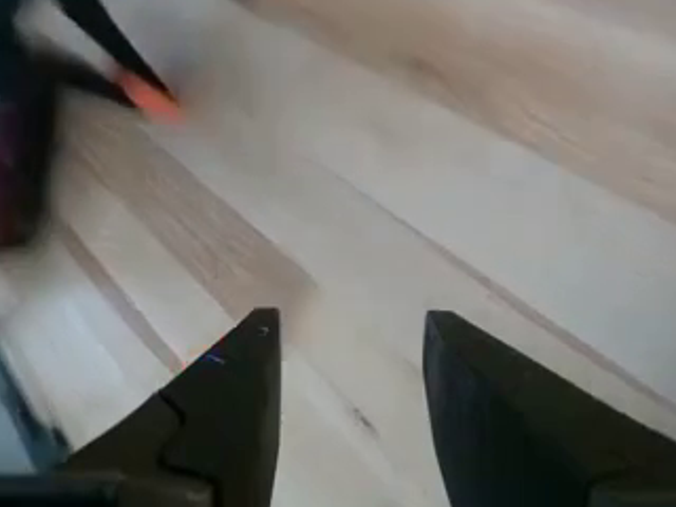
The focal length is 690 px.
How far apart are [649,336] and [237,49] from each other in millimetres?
223

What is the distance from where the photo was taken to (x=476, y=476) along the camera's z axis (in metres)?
0.084

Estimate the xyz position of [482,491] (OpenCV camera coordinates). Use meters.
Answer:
(0.016, 0.027, 0.082)

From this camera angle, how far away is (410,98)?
0.848 feet

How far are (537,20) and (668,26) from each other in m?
0.041

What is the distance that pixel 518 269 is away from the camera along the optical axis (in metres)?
0.230

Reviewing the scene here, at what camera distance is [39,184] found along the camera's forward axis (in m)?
0.462

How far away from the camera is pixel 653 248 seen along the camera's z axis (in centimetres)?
20.2

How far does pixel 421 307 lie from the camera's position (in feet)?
0.840

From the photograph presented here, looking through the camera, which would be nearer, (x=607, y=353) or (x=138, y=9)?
(x=607, y=353)

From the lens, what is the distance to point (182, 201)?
0.360 metres

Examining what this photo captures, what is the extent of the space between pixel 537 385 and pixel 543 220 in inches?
6.01

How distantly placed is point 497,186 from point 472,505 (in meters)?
0.163

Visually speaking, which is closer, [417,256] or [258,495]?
[258,495]

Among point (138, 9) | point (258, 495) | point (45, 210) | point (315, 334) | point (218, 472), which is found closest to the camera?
point (218, 472)

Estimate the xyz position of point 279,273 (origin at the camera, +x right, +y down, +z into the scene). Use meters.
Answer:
(-0.027, 0.009, 0.308)

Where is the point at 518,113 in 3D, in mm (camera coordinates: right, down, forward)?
(59, -47, 229)

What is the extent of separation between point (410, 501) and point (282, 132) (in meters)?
0.162

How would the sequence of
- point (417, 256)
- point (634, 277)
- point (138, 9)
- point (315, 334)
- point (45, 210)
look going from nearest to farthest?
1. point (634, 277)
2. point (417, 256)
3. point (315, 334)
4. point (138, 9)
5. point (45, 210)

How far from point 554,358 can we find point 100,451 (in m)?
0.183

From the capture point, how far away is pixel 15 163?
1.454 feet

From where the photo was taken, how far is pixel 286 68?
0.305 m

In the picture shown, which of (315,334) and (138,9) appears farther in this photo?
(138,9)
